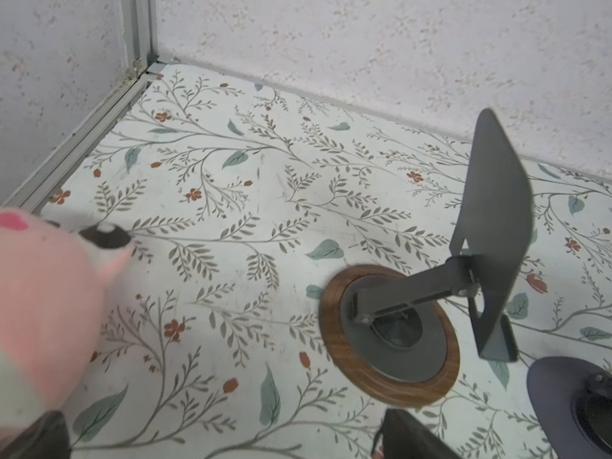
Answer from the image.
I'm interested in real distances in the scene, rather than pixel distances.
Prompt: How far apart, point to point, are the spot at (46, 65) and the spot at (541, 101)?
Response: The direct distance between the spot at (46, 65) and the spot at (541, 101) works out to 20.8 in.

Prompt: Need depth of the spot at (46, 65) from the camera.
Response: Seen from the camera, the spot at (46, 65) lies at a depth of 10.7 in.

Prompt: Camera distance of the spot at (93, 389)?
Response: Seen from the camera, the spot at (93, 389) lies at a depth of 6.5 in.

Prompt: Identify whichever of the spot at (541, 101) and the spot at (400, 435) lies farther from the camera.
Response: Of the spot at (541, 101) and the spot at (400, 435), the one sitting further away is the spot at (541, 101).

Prompt: Depth ordering question: the spot at (305, 182) in front of the spot at (141, 223) relative to the camera? (yes/no)
Response: no

Prompt: Check whether the distance from the camera to the spot at (299, 13) is below 10 in. (yes/no)
Response: no

Prompt: distance from the spot at (400, 435) to the spot at (305, 182)?
Response: A string stretched from the spot at (400, 435) to the spot at (305, 182) would measure 9.8 in.

